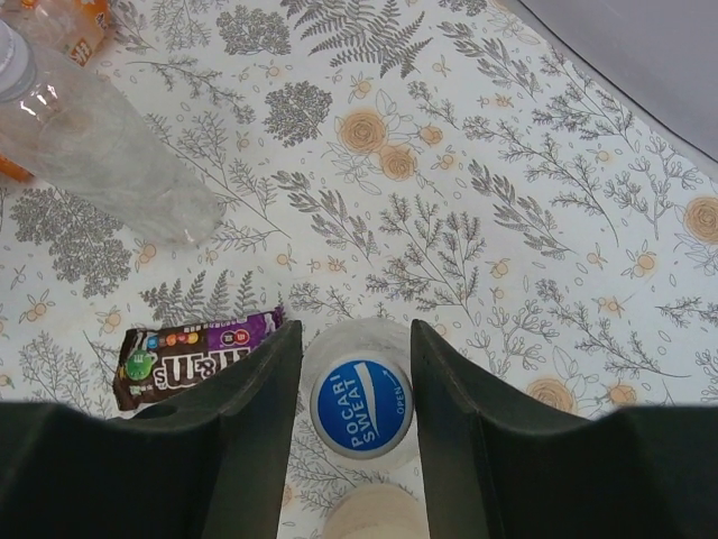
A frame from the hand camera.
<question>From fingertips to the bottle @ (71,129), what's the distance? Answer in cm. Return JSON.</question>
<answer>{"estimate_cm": 16.1}</answer>
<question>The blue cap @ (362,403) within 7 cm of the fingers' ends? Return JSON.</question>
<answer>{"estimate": true}</answer>
